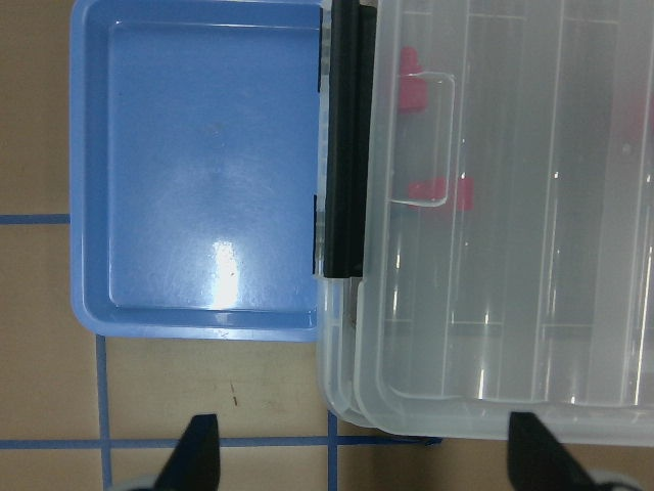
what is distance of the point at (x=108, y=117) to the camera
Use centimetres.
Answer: 46.3cm
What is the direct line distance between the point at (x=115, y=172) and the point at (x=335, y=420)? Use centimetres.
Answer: 33.5cm
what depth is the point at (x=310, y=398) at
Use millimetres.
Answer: 488mm
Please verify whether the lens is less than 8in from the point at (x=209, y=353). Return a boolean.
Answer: false
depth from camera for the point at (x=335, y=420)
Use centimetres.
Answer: 49.0cm
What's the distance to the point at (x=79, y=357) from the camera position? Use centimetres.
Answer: 48.2cm
